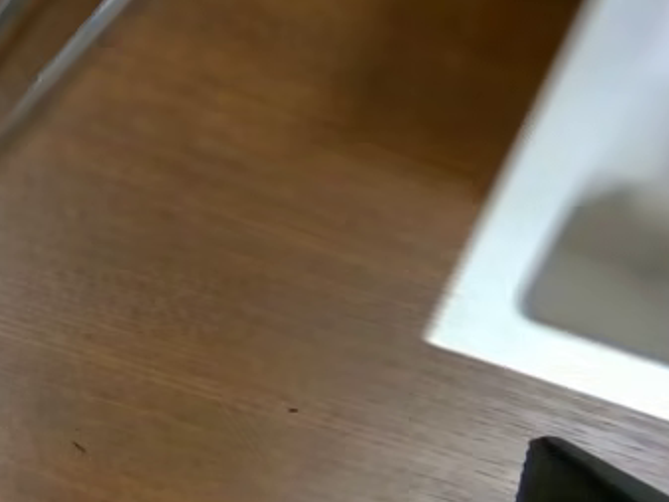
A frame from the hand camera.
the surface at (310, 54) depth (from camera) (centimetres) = 19.7
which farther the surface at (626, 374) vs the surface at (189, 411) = surface at (189, 411)
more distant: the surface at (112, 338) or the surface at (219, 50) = surface at (112, 338)
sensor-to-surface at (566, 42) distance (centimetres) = 20.1
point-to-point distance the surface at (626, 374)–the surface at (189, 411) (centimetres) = 14.4
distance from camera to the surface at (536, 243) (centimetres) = 17.1
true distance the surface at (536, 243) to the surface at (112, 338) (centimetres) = 14.6
